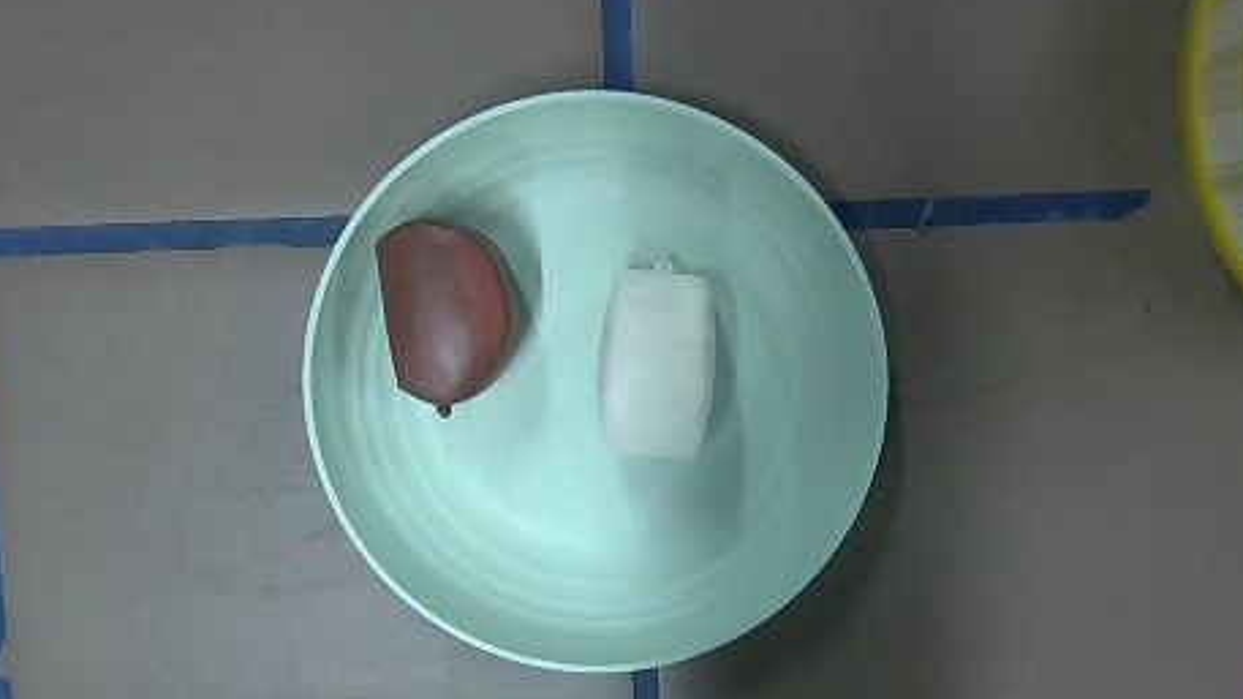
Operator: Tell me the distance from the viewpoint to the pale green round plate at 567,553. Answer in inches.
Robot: 18.1
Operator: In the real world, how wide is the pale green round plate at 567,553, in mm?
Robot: 199
